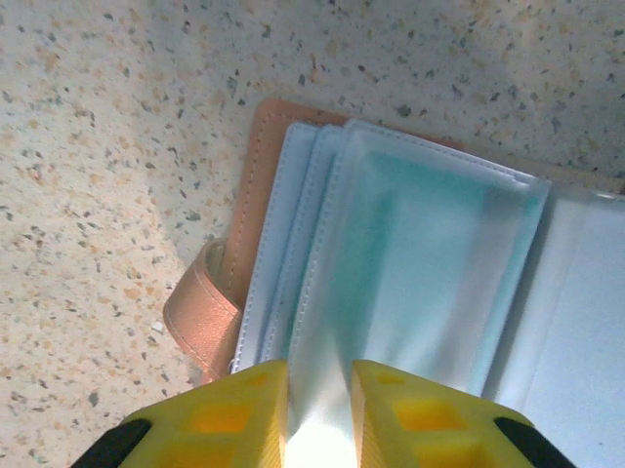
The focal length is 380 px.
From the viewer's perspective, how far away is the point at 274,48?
11.1 cm

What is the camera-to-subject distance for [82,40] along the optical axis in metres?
0.115

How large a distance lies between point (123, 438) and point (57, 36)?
120 mm

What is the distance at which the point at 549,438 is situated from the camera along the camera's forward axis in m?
0.107

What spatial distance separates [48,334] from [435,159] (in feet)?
0.444

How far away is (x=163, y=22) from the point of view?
4.44 inches

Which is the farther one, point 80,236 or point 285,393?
point 80,236

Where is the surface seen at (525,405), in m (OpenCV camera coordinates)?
(0.059, 0.046, 0.105)

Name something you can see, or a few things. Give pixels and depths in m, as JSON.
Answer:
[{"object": "card holder", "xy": [248, 210], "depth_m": 0.115}, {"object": "teal-green credit card", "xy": [420, 253], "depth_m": 0.099}]

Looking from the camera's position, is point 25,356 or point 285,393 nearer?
point 285,393

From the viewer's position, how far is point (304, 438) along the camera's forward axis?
10.5 cm

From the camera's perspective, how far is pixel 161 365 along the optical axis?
12.5cm

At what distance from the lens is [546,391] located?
0.341ft

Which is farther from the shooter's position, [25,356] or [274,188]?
[25,356]

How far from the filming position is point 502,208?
97mm

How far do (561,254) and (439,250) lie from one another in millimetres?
32

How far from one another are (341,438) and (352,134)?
82 millimetres

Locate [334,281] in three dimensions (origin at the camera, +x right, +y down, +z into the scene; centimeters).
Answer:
(0.5, 1.1, 10.0)
